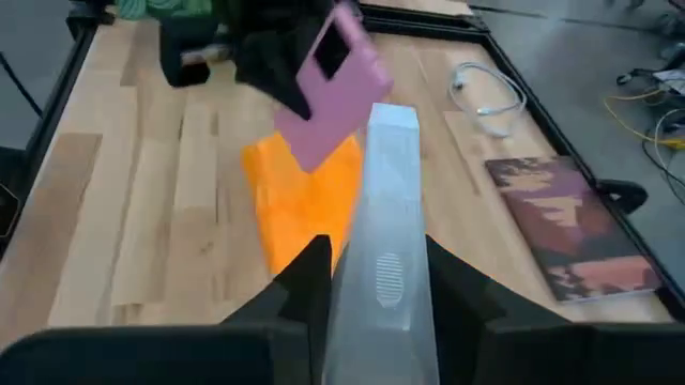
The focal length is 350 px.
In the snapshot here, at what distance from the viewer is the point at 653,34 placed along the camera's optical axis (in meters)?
3.340

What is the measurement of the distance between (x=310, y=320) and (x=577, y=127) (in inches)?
107.11

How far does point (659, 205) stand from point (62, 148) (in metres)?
2.696

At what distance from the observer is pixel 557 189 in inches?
20.76

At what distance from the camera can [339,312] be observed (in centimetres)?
7.6

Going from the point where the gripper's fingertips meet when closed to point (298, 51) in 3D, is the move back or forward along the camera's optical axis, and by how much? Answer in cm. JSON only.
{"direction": "forward", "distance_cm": 21.1}

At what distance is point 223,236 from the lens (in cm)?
38.2

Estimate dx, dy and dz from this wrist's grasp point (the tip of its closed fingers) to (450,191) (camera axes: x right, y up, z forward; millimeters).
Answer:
(146, 21, 385)

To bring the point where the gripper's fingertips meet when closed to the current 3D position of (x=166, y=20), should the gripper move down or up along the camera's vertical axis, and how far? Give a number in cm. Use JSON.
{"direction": "up", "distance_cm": 15.3}

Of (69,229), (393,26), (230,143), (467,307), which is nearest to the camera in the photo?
(467,307)

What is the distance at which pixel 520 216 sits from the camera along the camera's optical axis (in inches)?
19.21

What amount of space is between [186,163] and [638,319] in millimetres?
597

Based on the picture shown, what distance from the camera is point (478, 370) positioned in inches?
2.37

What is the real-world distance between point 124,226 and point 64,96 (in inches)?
9.08

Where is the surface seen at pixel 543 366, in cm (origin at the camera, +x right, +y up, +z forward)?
(2.6, -2.2, 4.4)

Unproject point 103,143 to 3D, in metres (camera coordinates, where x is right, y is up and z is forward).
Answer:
(-0.291, 0.061, 0.422)

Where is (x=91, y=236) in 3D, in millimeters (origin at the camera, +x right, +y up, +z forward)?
(-255, -45, 352)

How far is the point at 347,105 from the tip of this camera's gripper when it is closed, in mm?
190

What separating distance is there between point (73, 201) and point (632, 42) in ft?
14.120

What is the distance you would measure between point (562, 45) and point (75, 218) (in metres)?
3.512

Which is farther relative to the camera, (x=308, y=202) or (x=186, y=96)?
(x=186, y=96)

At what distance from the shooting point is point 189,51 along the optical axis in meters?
0.288

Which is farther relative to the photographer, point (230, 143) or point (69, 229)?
point (230, 143)

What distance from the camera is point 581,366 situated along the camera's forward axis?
0.038 m

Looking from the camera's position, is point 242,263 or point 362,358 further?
point 242,263

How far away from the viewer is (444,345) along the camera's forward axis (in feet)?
0.243

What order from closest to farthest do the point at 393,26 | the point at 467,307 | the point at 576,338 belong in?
1. the point at 576,338
2. the point at 467,307
3. the point at 393,26
